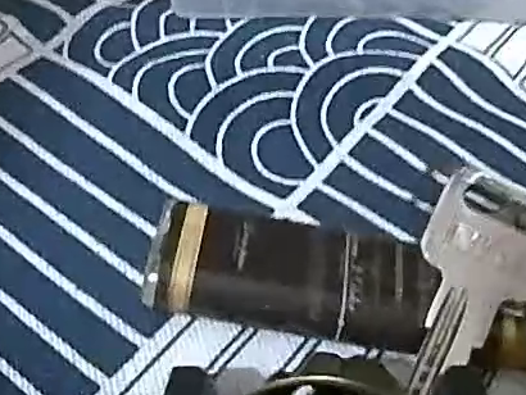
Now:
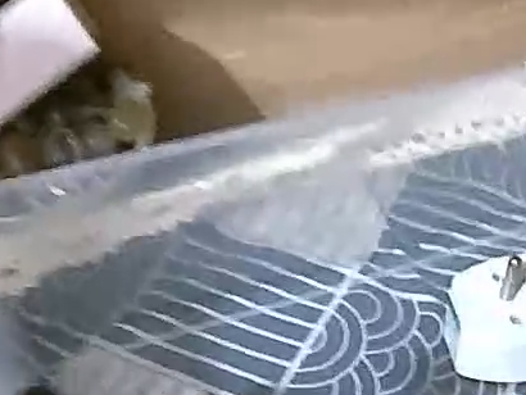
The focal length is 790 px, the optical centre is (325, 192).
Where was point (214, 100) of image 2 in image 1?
out of view
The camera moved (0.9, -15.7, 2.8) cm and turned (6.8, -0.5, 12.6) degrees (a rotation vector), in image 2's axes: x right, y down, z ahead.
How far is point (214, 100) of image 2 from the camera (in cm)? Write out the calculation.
In image 1: out of view, so can't triangulate
Depth ≈ 39.6 cm
